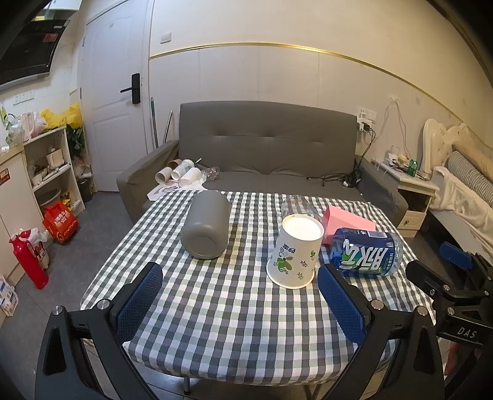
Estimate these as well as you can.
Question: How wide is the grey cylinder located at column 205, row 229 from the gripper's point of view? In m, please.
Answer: Approx. 0.065 metres

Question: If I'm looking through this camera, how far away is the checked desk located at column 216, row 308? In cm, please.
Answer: Approx. 20.8 centimetres

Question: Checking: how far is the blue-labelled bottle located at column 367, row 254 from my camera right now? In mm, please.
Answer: Approx. 210 millimetres

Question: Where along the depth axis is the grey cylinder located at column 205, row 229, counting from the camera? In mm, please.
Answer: Approx. 249 millimetres

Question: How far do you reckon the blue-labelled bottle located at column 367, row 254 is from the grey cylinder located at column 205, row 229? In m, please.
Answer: Approx. 0.224 metres

